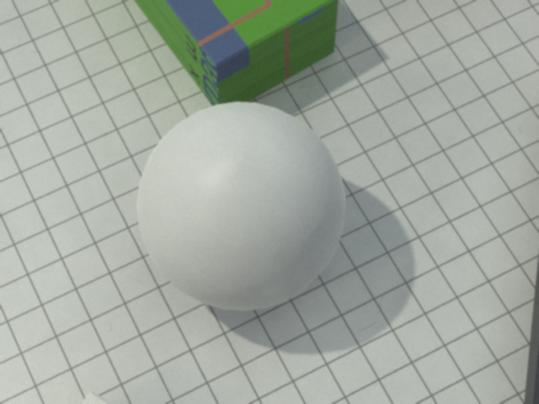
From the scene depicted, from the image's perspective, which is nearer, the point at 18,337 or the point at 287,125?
the point at 287,125

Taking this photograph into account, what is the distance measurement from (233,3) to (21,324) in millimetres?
132

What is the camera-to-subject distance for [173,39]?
407 mm

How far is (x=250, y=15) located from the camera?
0.382 m

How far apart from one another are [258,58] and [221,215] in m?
0.086

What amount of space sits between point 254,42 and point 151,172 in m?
0.068

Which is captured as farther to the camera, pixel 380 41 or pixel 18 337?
pixel 380 41

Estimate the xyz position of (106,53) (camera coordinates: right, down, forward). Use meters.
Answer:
(-0.062, -0.057, 0.419)

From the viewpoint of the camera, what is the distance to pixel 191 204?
1.061 feet

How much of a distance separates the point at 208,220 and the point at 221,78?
0.078 metres

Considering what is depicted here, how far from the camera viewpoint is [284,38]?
38.6cm

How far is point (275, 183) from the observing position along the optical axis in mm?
323

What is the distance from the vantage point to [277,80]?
40.8 centimetres

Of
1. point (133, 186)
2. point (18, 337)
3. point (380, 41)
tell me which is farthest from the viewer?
point (380, 41)

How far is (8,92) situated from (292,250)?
14.5 centimetres

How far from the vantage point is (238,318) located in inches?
14.68

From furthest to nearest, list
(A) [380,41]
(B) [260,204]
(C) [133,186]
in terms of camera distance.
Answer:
1. (A) [380,41]
2. (C) [133,186]
3. (B) [260,204]

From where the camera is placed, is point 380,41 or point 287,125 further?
point 380,41

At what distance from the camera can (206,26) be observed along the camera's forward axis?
0.380 metres

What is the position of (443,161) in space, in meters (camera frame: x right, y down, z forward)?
(0.063, -0.015, 0.398)

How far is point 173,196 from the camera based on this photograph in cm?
32.7

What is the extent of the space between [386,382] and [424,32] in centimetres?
13.9

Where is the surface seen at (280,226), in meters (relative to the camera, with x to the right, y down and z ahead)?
(0.003, 0.007, 0.323)
